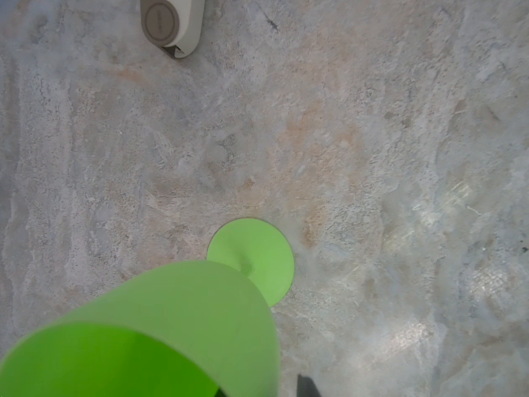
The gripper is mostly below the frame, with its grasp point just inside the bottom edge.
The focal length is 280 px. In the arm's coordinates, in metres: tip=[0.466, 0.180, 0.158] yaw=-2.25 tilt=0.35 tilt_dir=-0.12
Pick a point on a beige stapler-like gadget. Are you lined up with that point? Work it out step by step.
Beige stapler-like gadget: at (172, 1)
Where the gripper would land: (296, 268)
Error right in the image ≈ -0.081 m
Error up in the image ≈ 0.174 m
Image right, in the arm's axes = (cos(yaw), sin(yaw)) = (cos(-2.25), sin(-2.25)) = (-0.628, -0.778)
Image up, in the arm's axes = (-sin(yaw), cos(yaw)) = (0.778, -0.628)
Move = error right · image right + error up · image up = -0.081 · (-0.628, -0.778) + 0.174 · (0.778, -0.628) = (0.186, -0.046) m
Goal = tip + move = (0.466, 0.180) + (0.186, -0.046) = (0.652, 0.134) m
Length of the move = √(0.186² + (-0.046)²) = 0.192 m
Lined up (within 0.02 m)? 0.192 ≥ 0.02, so no
